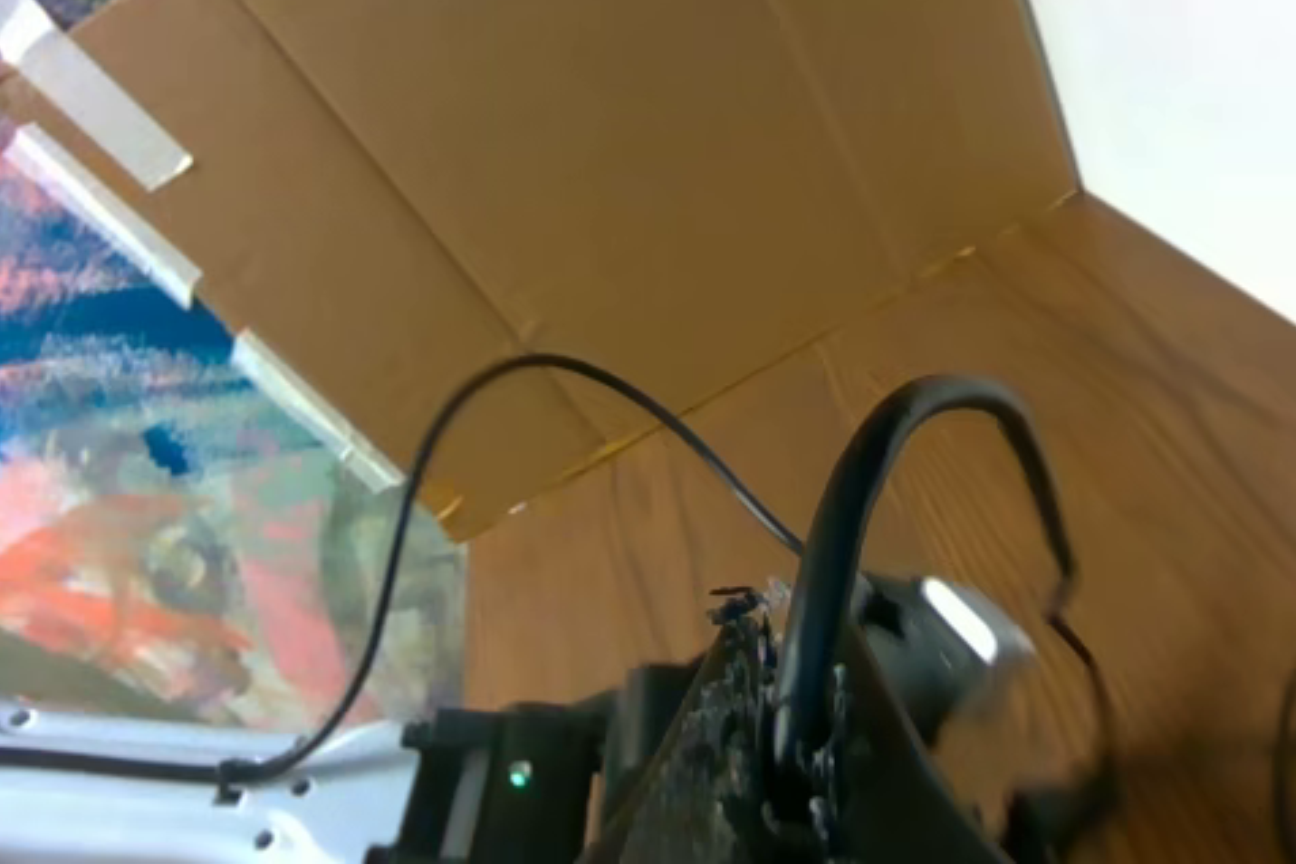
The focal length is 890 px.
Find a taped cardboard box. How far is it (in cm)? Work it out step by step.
Position in the image: (601, 120)
Edge pixels: (150, 217), (1035, 41)
Span in pixels = √((1035 − 150)² + (217 − 41)²) = 902 px
Real span ≈ 84.3 cm
Depth = focal length × real span / span in pixels = 890 × 84.3 / 902 = 83.2 cm
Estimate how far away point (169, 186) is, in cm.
76.5
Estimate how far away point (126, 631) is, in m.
0.99
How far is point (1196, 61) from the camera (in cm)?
65.7
